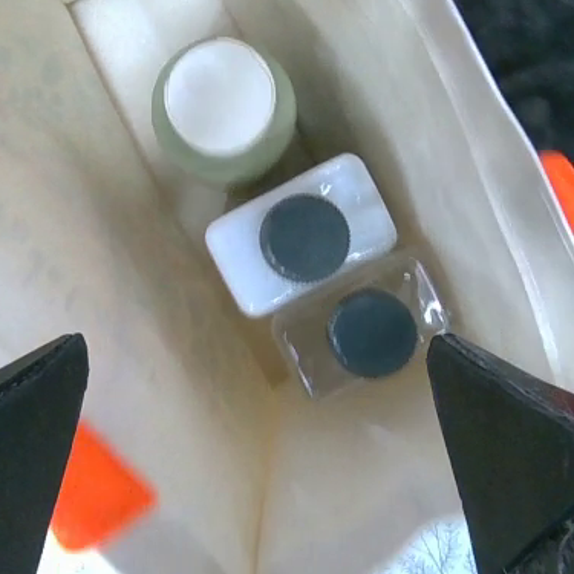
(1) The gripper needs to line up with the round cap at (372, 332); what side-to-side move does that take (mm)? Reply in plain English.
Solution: Maybe 45 millimeters to the right.
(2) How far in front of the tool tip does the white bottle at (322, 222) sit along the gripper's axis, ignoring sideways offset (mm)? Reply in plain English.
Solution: Roughly 83 millimeters ahead of the tips.
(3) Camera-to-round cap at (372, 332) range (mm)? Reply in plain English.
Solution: Its depth is about 240 millimeters.
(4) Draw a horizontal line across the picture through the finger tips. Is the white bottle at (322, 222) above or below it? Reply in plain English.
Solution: In the picture, the white bottle at (322, 222) is above the finger tips.
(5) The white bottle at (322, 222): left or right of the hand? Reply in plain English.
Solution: From what I can see, right.
